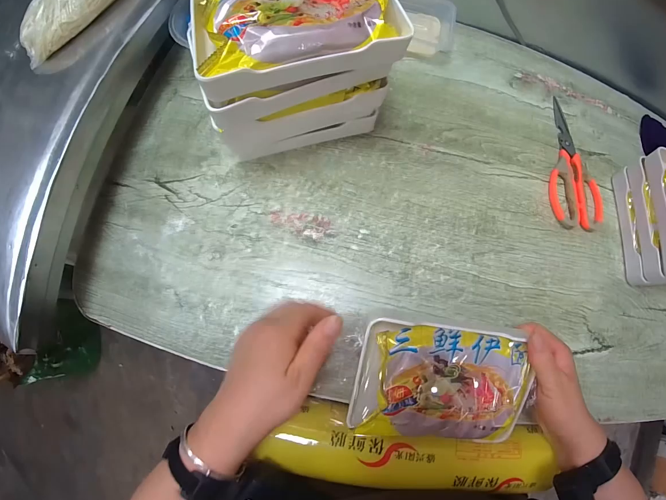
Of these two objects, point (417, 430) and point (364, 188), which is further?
point (364, 188)

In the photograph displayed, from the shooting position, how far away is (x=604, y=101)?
0.42 meters

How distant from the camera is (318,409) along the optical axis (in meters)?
0.33

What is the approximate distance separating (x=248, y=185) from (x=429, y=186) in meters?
0.20

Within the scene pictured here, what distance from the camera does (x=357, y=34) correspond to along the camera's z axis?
0.739ft

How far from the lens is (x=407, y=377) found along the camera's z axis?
27.4cm

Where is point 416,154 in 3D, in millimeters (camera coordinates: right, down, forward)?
(94, -111, 390)

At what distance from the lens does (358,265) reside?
0.36 m

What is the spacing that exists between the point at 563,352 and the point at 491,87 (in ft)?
1.17

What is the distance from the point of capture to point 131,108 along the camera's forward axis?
1.325 ft

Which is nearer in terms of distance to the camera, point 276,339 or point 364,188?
point 276,339

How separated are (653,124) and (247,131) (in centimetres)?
64.7

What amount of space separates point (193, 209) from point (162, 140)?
0.11 meters

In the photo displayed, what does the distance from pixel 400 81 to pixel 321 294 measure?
0.28 metres

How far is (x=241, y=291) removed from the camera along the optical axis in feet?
1.17

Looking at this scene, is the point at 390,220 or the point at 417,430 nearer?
the point at 417,430

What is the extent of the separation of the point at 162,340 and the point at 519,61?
0.61m

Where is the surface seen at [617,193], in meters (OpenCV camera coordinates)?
(0.393, -0.080, 0.369)

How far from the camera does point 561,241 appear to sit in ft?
1.20

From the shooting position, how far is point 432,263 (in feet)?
1.19

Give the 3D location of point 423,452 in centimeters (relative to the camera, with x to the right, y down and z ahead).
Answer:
(8.2, 19.7, 29.2)
